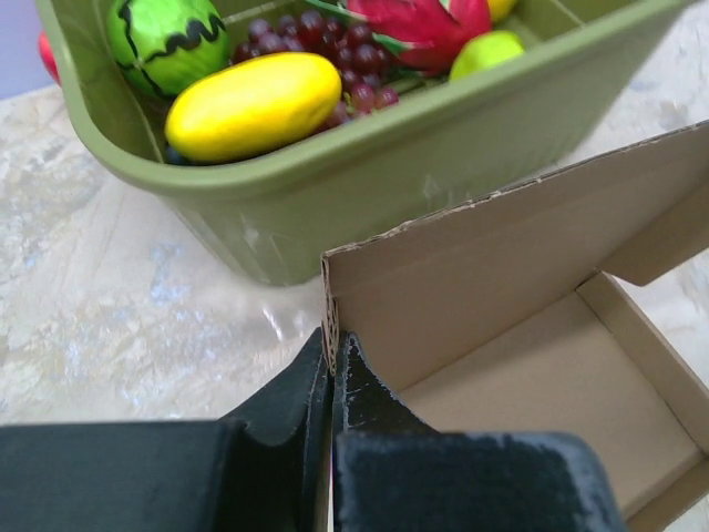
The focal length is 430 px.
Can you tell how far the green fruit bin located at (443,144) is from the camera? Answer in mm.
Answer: 234 millimeters
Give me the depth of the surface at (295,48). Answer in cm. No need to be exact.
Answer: 32 centimeters
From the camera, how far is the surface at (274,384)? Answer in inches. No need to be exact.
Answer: 4 inches
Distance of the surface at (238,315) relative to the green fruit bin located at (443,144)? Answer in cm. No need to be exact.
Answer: 19 centimeters
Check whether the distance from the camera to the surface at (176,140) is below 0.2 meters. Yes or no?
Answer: no
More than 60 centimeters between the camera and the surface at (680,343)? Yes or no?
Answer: no
